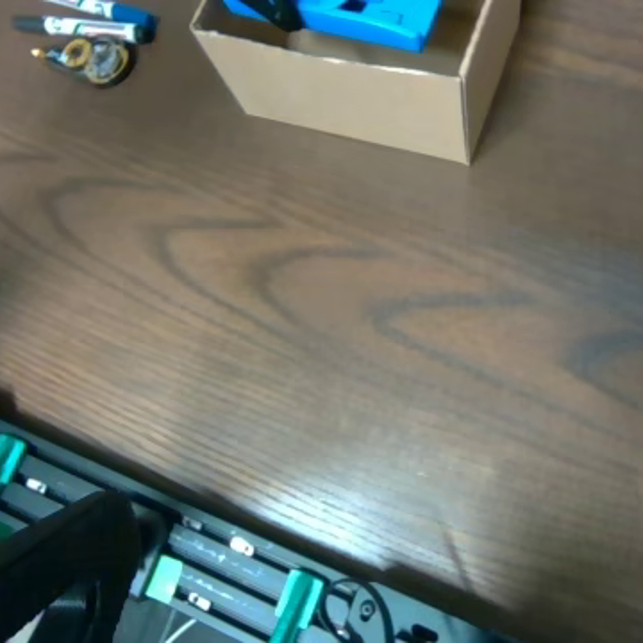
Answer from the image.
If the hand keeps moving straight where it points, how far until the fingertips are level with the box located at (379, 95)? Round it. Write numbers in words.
thirty-four centimetres
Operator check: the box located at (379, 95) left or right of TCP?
left
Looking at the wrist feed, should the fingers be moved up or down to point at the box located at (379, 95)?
up
